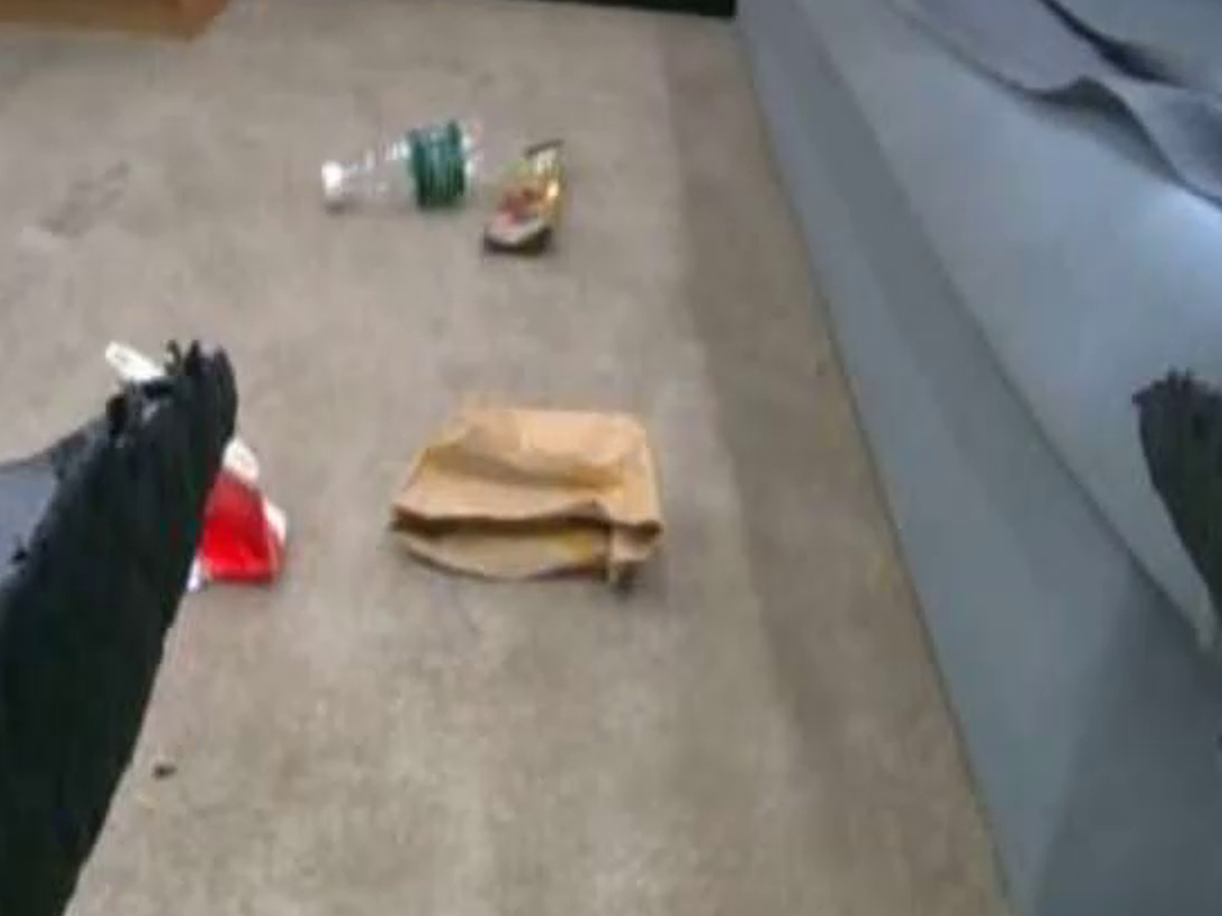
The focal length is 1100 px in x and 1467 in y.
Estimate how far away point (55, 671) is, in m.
0.077
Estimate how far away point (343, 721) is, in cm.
65.9
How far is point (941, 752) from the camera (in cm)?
68.3
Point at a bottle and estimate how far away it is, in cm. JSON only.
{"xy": [424, 172], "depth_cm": 117.8}
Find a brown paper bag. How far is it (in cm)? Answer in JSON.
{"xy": [520, 491], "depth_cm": 75.7}
